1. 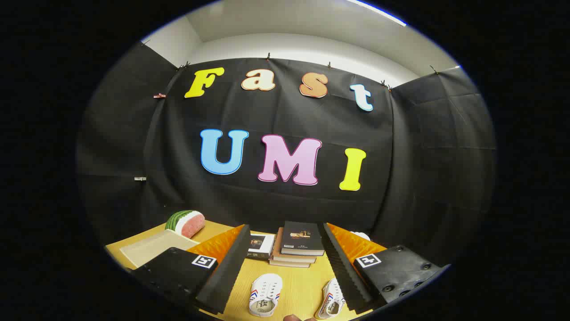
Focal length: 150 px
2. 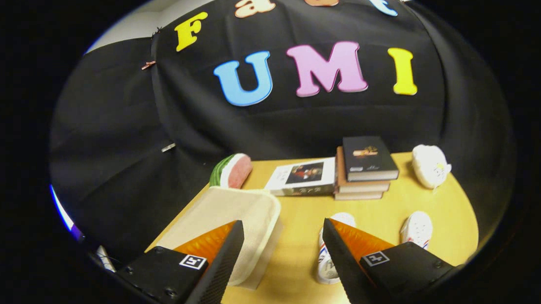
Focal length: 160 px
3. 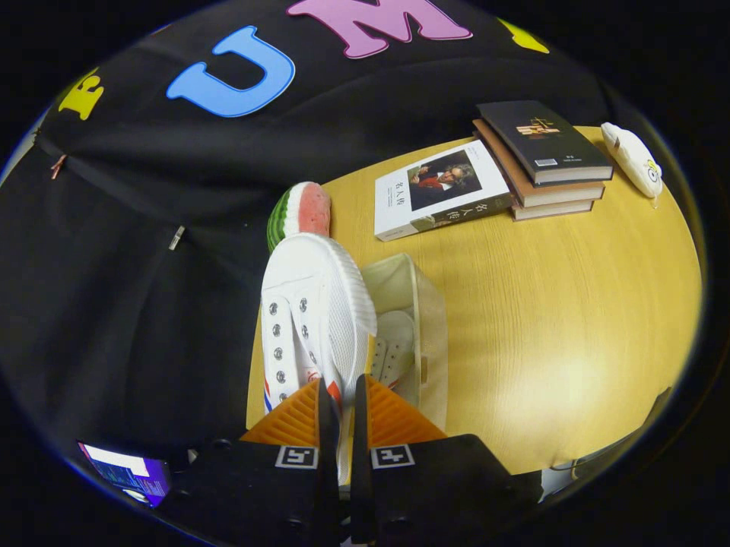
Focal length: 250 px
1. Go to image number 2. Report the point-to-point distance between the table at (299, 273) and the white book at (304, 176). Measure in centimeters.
38.9
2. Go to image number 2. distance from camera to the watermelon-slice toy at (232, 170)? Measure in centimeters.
66.8
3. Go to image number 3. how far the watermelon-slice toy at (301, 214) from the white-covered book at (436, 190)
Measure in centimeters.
28.8
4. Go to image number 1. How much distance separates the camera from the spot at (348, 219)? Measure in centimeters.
90.7
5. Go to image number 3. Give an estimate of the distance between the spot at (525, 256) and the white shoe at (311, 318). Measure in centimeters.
37.4
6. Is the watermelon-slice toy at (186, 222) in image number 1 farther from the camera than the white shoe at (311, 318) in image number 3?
yep
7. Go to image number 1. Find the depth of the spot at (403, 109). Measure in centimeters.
84.3
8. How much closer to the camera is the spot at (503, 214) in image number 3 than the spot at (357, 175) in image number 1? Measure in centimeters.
50.9
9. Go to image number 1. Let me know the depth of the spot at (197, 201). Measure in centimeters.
83.8
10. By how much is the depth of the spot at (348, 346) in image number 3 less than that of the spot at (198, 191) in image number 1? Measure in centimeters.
70.9
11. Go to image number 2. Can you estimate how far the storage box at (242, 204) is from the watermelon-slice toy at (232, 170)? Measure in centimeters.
32.8
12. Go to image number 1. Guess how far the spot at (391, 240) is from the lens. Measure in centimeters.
76.3
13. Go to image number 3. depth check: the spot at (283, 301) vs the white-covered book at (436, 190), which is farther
white-covered book at (436, 190)
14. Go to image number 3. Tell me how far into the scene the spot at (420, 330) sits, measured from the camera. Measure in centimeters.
23.5
